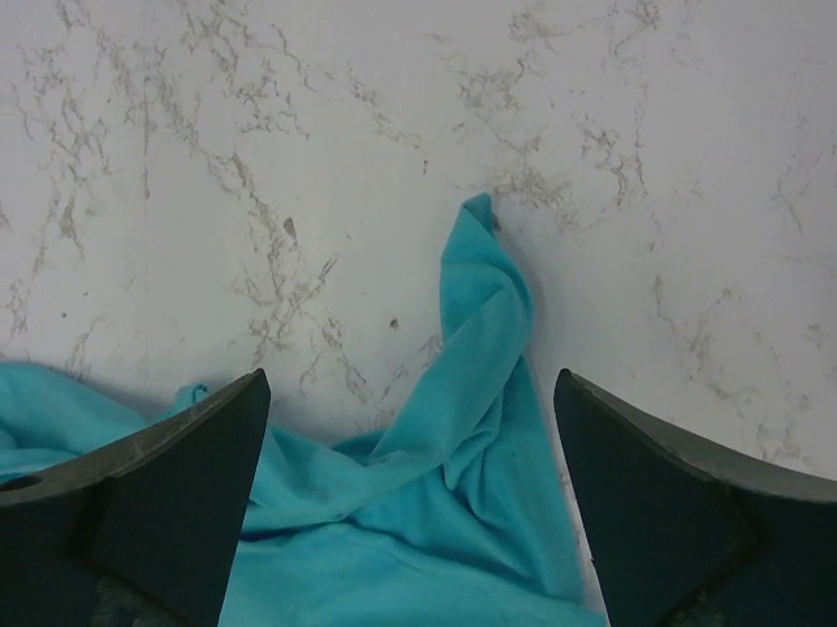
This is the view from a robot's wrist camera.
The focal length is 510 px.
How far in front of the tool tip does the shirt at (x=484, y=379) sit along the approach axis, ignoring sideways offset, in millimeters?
It's 56 millimeters.
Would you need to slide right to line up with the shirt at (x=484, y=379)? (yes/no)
yes
